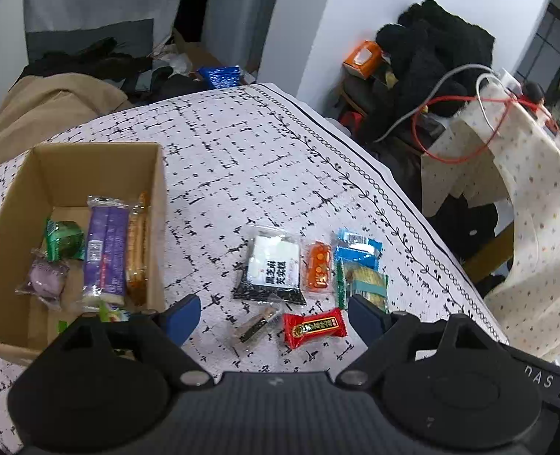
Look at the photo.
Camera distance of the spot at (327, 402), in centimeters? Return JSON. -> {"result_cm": 5.0}
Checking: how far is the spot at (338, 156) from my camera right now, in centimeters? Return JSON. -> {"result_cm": 41.7}
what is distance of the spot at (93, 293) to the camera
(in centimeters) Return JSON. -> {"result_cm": 18.6}
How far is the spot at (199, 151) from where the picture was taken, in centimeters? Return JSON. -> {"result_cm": 36.8}
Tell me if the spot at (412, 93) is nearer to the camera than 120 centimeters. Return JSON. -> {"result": true}
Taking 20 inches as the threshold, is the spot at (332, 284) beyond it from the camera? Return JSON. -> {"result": false}
